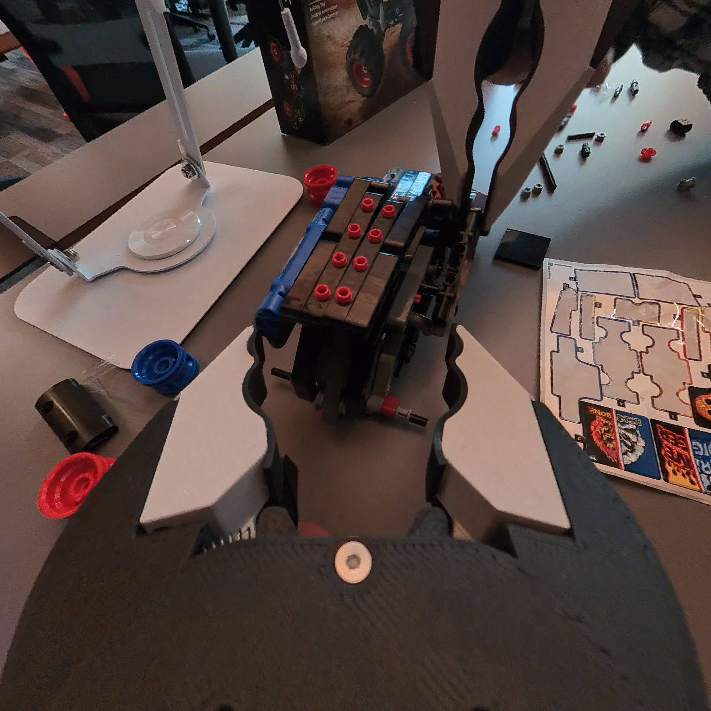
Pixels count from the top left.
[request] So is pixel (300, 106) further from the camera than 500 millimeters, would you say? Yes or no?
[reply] no
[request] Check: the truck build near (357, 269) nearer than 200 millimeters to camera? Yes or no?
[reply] yes
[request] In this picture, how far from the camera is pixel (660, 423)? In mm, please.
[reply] From the viewpoint of this photo, pixel (660, 423) is 154 millimeters away.
